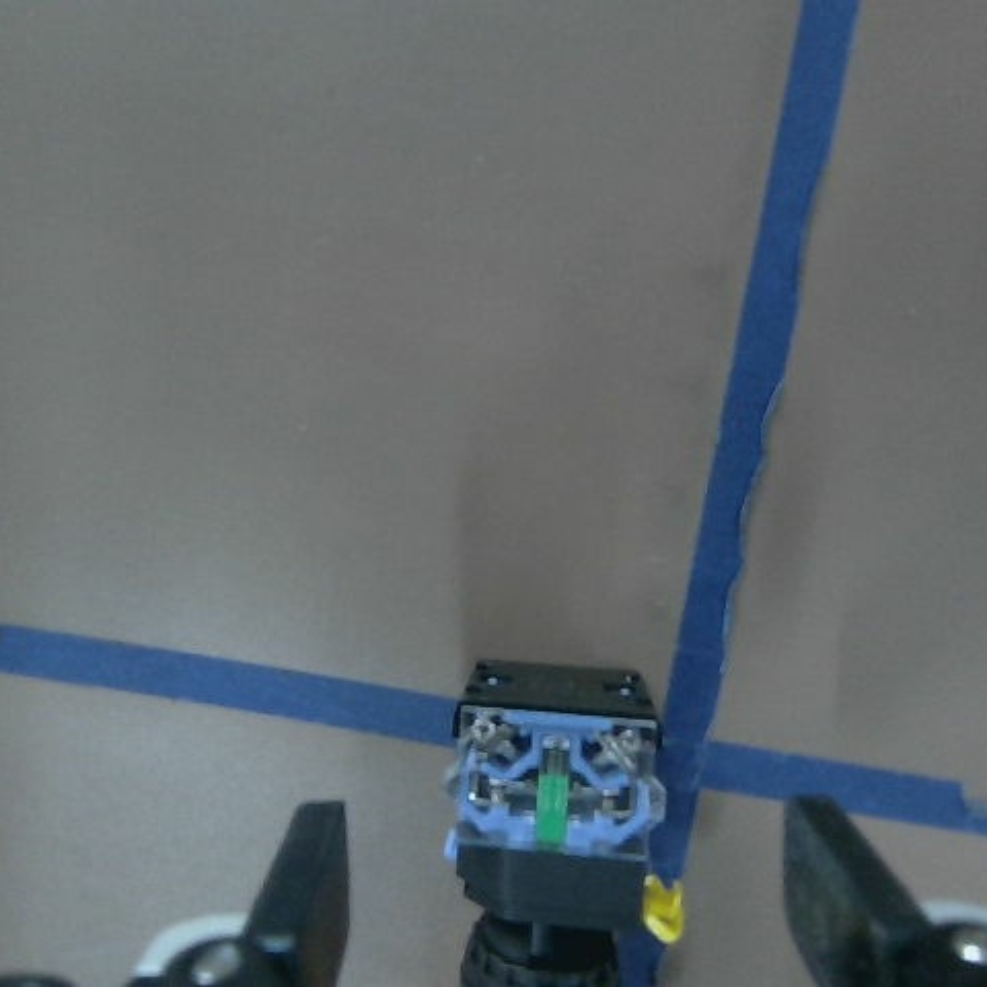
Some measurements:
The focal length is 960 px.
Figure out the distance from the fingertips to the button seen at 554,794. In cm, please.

0.9

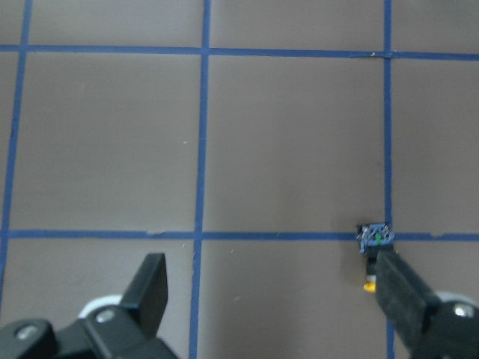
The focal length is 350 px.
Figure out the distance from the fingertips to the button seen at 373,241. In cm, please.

30.2

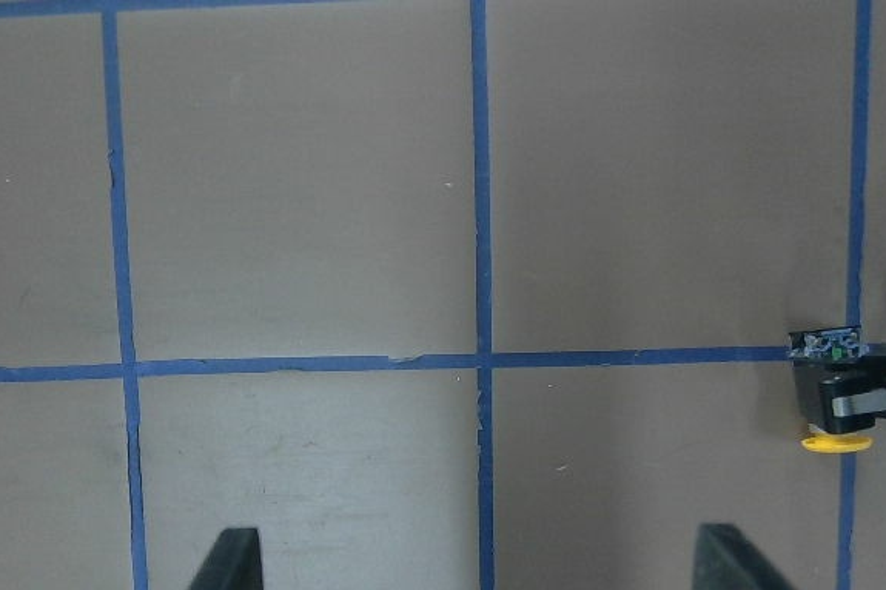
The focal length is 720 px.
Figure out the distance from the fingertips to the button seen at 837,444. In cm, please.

38.4

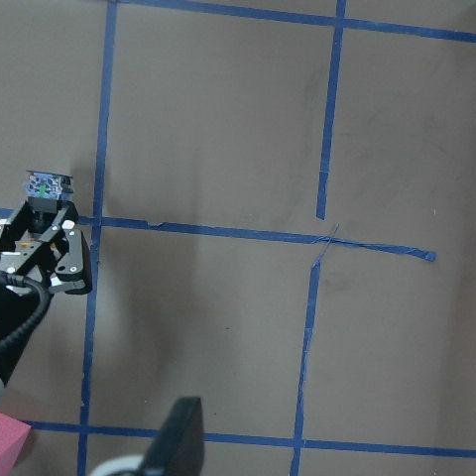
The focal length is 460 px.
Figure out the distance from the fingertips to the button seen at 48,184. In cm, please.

39.1

